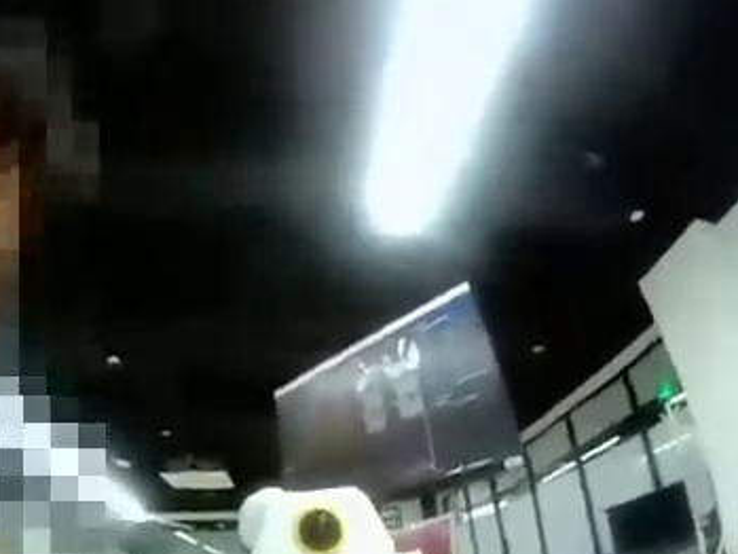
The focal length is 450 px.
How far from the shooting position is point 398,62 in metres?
1.611

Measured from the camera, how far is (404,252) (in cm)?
239.9

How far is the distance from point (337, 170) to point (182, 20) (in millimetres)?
959

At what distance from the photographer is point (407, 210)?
80.09 inches

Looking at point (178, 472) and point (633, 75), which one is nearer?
point (633, 75)

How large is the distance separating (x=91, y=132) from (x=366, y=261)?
5.040 ft

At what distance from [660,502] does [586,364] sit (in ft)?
4.623

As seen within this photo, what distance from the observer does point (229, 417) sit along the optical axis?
11.132 ft

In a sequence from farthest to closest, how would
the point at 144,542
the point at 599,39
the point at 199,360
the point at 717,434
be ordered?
the point at 144,542
the point at 199,360
the point at 717,434
the point at 599,39

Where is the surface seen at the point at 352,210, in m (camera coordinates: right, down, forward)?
(-0.080, -0.327, 2.173)

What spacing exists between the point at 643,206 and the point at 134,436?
430.4cm

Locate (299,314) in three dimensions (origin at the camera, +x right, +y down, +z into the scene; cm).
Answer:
(-41.8, 22.0, 266.8)

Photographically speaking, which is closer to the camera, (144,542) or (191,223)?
(191,223)

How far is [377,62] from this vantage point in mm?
1635

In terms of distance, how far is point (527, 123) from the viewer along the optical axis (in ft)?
6.075

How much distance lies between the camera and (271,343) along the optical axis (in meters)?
2.822

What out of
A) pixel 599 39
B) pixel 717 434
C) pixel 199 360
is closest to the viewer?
pixel 599 39

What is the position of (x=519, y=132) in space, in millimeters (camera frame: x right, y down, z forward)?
(670, -680, 1887)

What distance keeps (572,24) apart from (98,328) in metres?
3.029

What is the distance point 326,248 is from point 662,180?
6.310 feet

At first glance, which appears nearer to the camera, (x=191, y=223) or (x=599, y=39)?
(x=599, y=39)

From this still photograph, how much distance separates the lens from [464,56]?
1.525 meters

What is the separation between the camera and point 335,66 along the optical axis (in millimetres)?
1628
